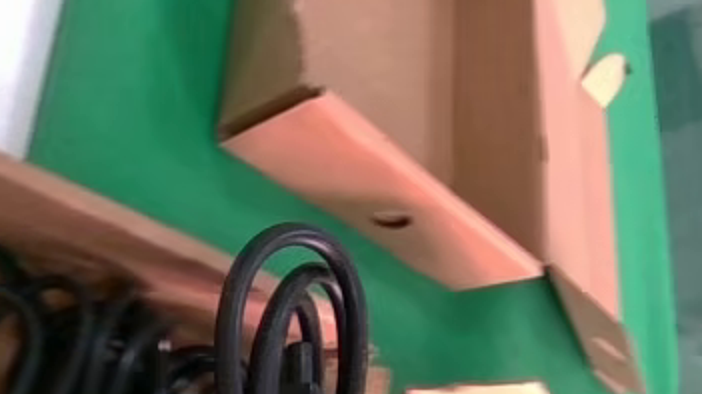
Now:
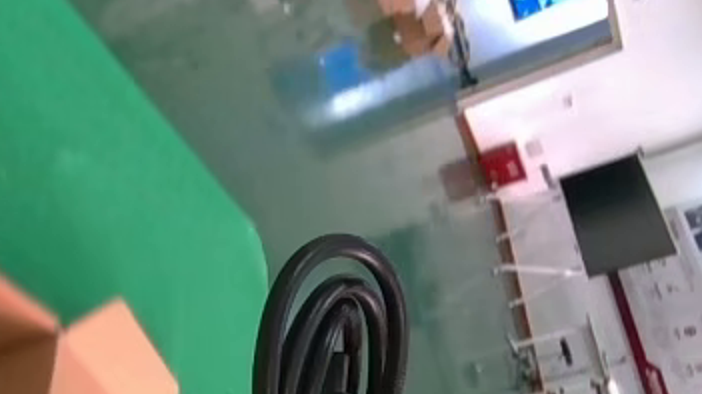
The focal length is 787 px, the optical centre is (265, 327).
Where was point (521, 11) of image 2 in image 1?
out of view
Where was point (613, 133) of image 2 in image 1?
out of view
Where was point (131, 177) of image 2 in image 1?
out of view
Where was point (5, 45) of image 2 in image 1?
out of view
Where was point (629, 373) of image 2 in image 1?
out of view
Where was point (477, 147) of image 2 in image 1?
out of view
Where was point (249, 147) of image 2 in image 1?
out of view
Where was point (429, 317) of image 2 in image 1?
out of view
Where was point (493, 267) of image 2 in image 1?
out of view
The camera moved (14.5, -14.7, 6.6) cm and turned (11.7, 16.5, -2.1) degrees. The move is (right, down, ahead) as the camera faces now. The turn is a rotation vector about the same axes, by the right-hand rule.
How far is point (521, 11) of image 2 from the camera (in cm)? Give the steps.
Match in image 1: out of view, so can't triangulate
Depth by eye ~ 604.0 cm
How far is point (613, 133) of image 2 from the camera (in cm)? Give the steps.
Match in image 1: out of view, so can't triangulate
Depth by eye ~ 652.4 cm
